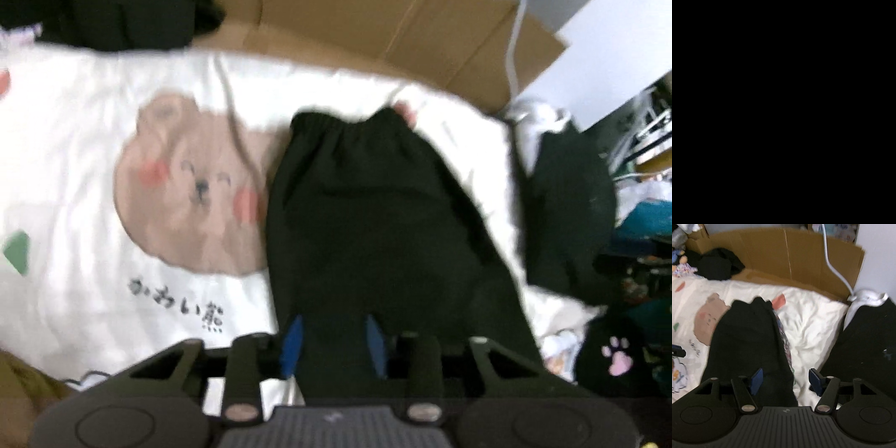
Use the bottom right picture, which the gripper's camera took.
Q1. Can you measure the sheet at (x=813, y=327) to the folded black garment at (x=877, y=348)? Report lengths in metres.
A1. Roughly 0.182m.

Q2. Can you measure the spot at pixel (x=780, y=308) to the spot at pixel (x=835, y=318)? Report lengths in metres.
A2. Roughly 0.167m.

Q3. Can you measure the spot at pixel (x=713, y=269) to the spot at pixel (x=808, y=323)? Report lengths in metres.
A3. Roughly 0.508m.

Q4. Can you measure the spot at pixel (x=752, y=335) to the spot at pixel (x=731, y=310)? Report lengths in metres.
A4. Roughly 0.114m.

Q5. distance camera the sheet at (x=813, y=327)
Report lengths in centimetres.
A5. Roughly 35.0cm.

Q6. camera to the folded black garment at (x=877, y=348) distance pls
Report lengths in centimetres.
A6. Roughly 22.6cm.

